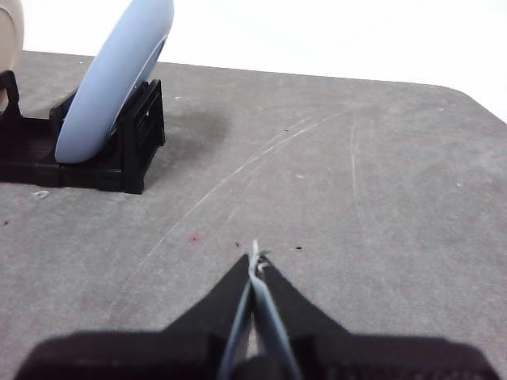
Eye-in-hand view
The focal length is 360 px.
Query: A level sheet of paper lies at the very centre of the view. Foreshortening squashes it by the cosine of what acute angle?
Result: around 56 deg
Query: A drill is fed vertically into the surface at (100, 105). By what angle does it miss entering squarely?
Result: around 72 deg
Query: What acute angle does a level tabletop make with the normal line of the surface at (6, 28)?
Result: around 22 deg
